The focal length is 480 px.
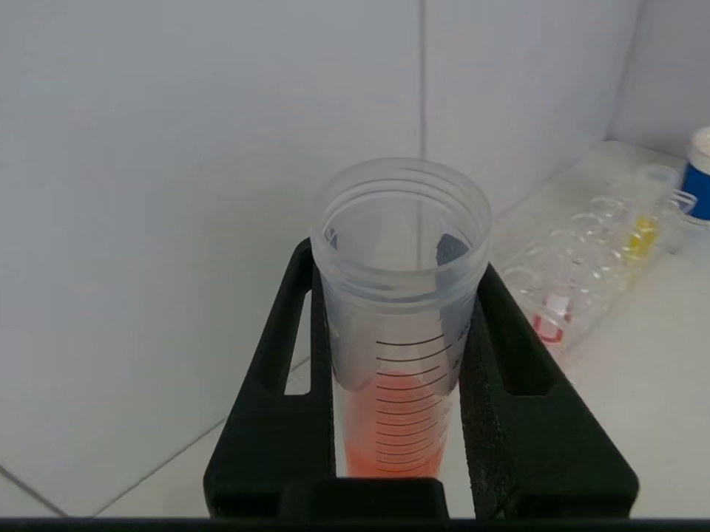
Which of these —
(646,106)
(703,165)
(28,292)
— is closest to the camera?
(28,292)

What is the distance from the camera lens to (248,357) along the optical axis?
427 millimetres

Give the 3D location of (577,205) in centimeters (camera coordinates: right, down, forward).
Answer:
(29.0, -7.9, 62.3)

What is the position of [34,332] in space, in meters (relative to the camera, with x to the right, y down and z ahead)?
(-0.195, 0.040, 0.285)

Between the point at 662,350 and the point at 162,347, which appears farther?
the point at 662,350

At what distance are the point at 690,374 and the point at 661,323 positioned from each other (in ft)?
0.194

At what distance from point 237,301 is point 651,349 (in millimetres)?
387

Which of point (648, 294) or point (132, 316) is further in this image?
point (648, 294)

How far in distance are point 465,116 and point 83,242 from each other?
35.6cm

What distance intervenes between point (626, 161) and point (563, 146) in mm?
116

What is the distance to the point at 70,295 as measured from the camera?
0.953 feet

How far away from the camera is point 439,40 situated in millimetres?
396

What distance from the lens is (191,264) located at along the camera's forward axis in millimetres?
340

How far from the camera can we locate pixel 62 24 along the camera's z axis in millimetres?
226

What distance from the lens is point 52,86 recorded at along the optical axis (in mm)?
234

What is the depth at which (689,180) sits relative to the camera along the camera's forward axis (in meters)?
0.553

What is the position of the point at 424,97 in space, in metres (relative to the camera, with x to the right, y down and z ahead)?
(0.061, -0.148, 0.418)

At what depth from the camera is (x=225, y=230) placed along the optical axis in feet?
1.135

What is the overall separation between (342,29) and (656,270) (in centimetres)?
42.8

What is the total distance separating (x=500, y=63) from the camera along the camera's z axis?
0.467 meters

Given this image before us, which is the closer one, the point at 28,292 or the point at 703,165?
the point at 28,292

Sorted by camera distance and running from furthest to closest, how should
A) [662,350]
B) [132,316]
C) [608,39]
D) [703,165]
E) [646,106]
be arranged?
[646,106], [608,39], [703,165], [662,350], [132,316]

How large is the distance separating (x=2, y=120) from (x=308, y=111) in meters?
0.186
